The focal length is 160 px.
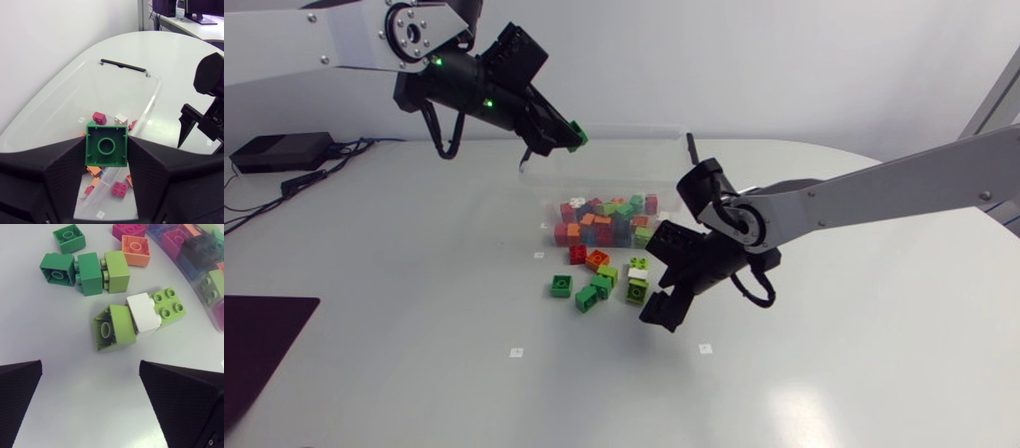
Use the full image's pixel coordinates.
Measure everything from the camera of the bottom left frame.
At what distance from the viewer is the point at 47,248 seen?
0.177 meters

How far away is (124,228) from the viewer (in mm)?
167

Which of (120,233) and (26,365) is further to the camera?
(120,233)

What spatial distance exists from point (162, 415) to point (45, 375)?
0.112m

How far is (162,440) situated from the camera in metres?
0.130

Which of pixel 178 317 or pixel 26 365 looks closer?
pixel 26 365

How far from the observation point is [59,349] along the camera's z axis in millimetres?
147

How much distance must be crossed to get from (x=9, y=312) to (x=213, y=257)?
22.1 centimetres

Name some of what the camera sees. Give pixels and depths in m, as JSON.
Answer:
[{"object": "green brick", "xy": [69, 238], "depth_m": 0.157}]

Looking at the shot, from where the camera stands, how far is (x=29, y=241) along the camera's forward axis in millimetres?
181

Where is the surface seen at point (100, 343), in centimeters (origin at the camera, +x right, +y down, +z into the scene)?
(-1.0, 0.7, 13.8)

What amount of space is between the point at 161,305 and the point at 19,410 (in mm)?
138

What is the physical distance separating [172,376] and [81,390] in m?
0.094

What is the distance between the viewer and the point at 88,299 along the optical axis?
0.161 m

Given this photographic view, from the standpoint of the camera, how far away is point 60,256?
137mm

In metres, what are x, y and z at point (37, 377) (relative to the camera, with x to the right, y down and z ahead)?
(-0.046, 0.027, 0.091)

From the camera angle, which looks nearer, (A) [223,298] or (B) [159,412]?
(B) [159,412]

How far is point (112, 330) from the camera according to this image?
0.128 m
